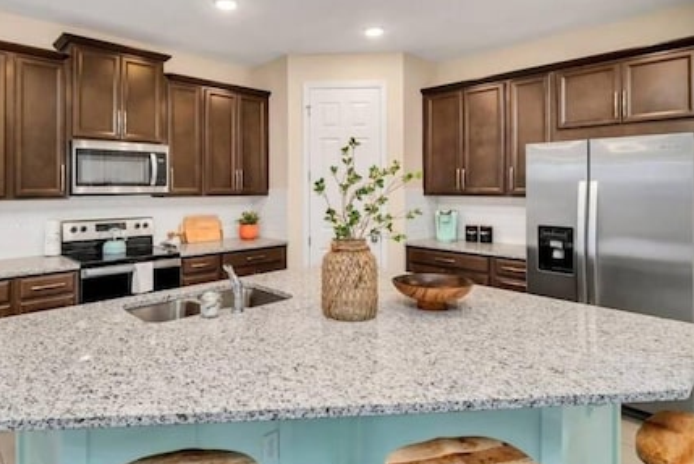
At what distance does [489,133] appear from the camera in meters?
4.22

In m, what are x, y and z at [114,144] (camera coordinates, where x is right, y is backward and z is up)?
(-1.82, -3.47, 0.68)

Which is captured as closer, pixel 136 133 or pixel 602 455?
pixel 602 455

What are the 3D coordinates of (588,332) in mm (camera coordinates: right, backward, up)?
(839, -1788, -343)

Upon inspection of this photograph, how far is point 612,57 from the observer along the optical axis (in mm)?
3512

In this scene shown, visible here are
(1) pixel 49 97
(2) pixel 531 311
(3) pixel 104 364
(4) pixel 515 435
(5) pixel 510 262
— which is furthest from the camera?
(5) pixel 510 262

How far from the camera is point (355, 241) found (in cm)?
178

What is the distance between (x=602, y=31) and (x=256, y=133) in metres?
3.09

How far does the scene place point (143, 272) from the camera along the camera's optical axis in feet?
11.3

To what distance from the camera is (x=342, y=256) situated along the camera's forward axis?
5.87ft

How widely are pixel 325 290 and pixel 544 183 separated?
2275 millimetres

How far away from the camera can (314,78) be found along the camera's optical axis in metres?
4.38

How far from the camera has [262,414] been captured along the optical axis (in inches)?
45.0

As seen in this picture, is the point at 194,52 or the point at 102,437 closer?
the point at 102,437

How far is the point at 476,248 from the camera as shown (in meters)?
4.23

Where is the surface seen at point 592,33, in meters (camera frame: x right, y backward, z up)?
(1.97, -3.85, 1.62)

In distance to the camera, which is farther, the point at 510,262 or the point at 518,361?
the point at 510,262

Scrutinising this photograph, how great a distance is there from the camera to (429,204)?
4870 mm

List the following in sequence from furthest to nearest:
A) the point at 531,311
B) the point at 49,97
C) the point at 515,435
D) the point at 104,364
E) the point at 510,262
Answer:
the point at 510,262 → the point at 49,97 → the point at 531,311 → the point at 515,435 → the point at 104,364

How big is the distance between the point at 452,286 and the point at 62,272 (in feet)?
8.46

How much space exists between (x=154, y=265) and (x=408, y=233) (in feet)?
7.82

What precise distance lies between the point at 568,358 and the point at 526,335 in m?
0.21

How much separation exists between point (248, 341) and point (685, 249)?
267 centimetres
